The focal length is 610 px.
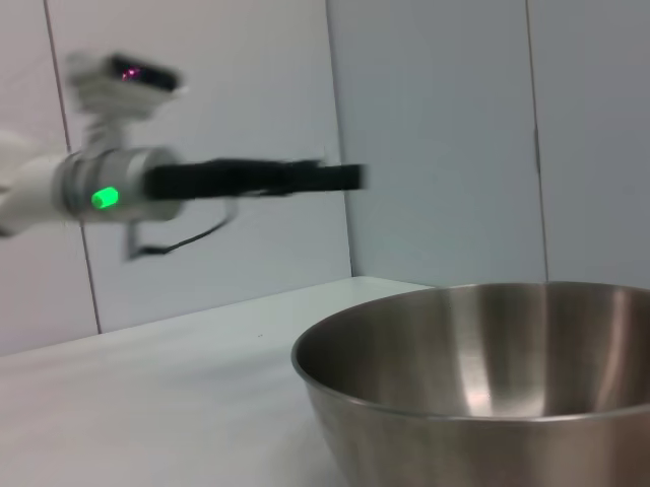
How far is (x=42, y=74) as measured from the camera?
75.1 cm

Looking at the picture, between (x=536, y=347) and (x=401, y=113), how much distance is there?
0.532 metres

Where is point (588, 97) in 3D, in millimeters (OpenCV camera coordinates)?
(256, -147, 620)

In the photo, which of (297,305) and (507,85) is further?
(297,305)

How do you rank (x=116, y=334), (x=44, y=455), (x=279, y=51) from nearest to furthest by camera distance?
1. (x=44, y=455)
2. (x=116, y=334)
3. (x=279, y=51)

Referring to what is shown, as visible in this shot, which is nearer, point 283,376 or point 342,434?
point 342,434

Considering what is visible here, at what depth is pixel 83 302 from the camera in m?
0.797

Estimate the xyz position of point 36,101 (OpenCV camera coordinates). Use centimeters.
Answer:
(-35.7, -17.3, 75.0)

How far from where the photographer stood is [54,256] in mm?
775

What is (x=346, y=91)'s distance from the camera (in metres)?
0.958

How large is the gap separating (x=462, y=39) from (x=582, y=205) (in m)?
0.251

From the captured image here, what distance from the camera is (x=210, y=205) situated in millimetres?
881

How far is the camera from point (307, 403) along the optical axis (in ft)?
1.628

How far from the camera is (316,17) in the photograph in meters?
0.949

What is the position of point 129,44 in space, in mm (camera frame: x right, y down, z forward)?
(-262, -260, 803)

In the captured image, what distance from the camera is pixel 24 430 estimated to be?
0.503 metres

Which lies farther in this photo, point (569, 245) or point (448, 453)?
point (569, 245)

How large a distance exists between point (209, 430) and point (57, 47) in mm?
540

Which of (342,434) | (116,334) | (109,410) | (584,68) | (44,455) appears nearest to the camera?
(342,434)

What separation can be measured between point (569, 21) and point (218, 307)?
581mm

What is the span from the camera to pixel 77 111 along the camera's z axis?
775 millimetres

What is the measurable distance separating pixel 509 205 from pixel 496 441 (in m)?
0.545

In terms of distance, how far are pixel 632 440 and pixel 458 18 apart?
626 millimetres
